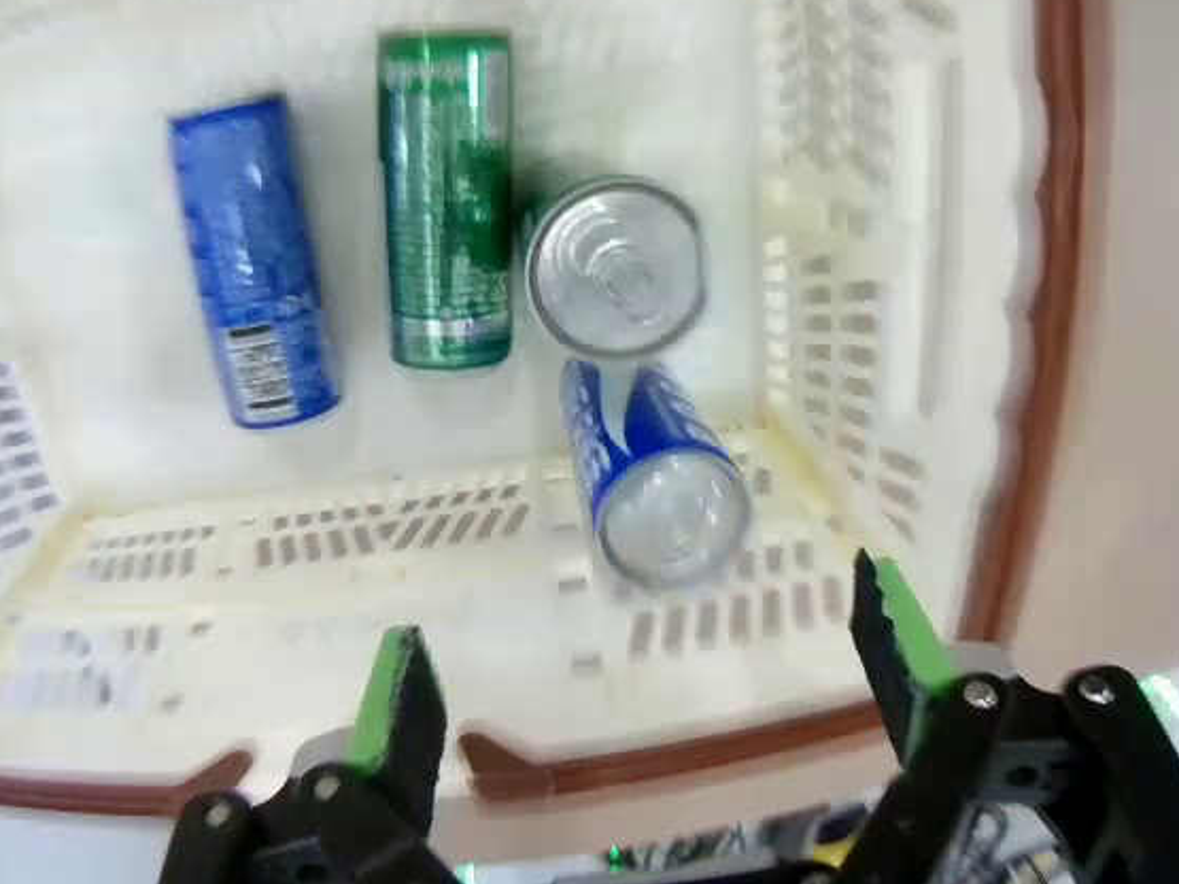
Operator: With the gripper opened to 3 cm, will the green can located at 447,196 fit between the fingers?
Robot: no
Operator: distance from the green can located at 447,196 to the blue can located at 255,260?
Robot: roughly 7.7 cm
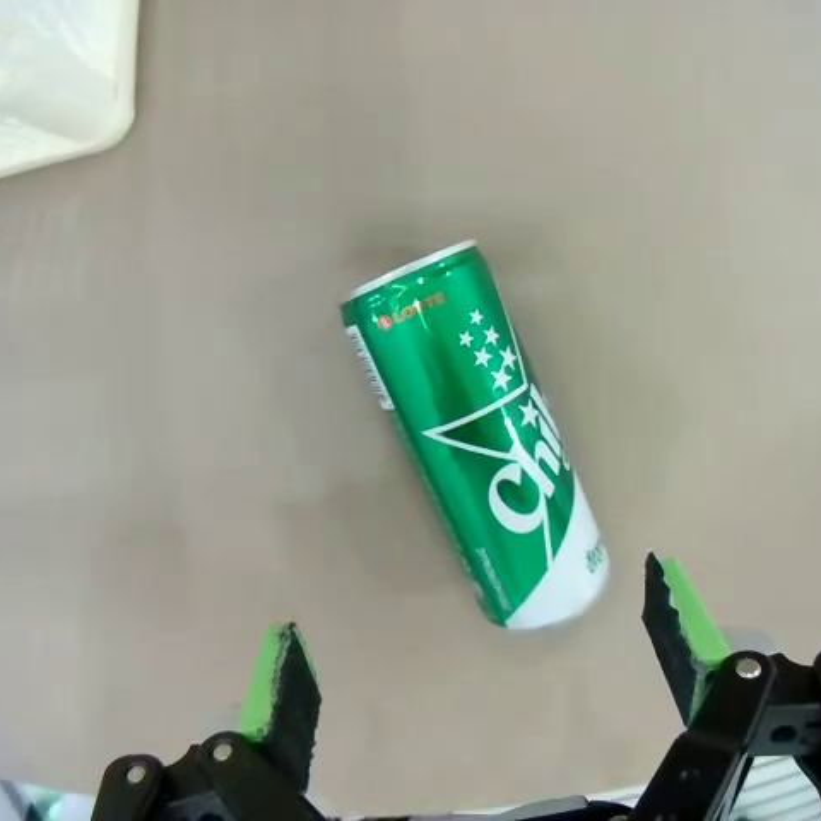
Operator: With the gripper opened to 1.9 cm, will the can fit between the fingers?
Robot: no
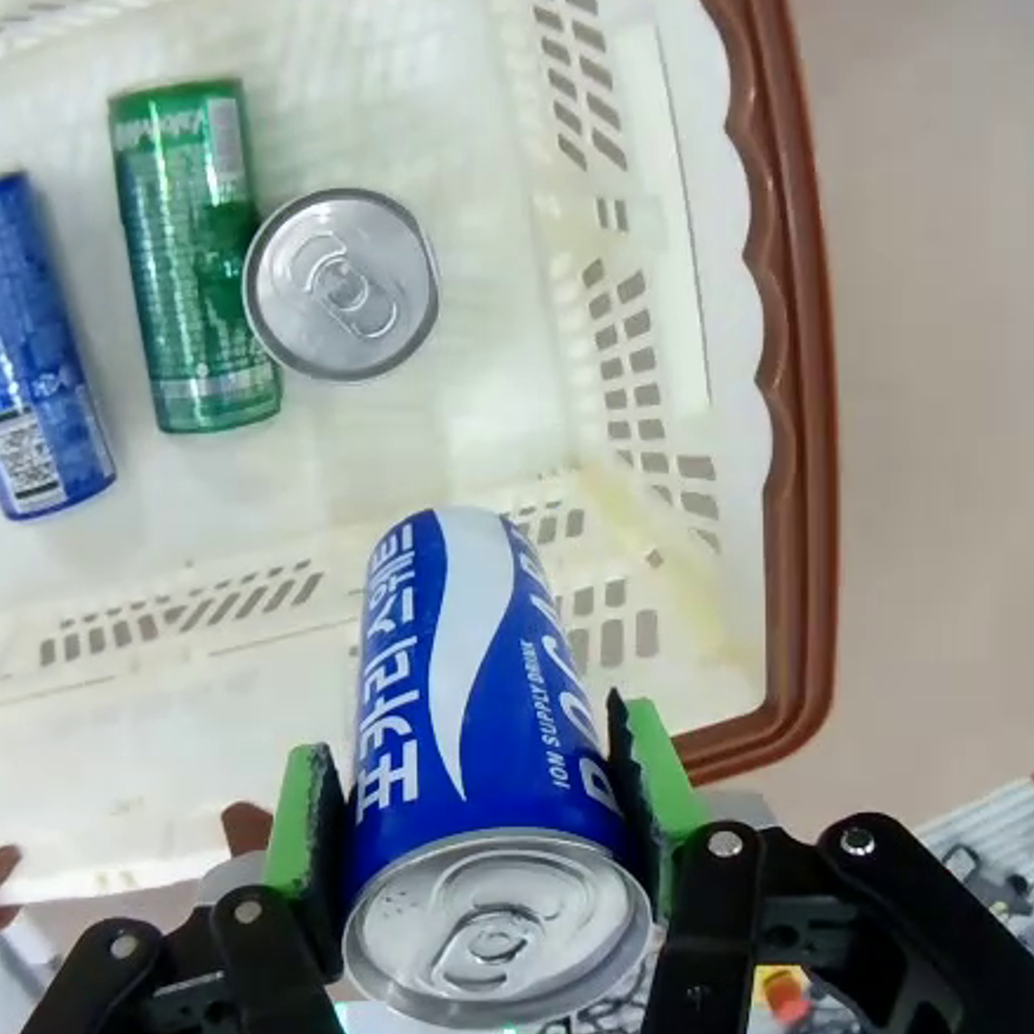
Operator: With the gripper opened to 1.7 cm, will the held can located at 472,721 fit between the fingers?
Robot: no
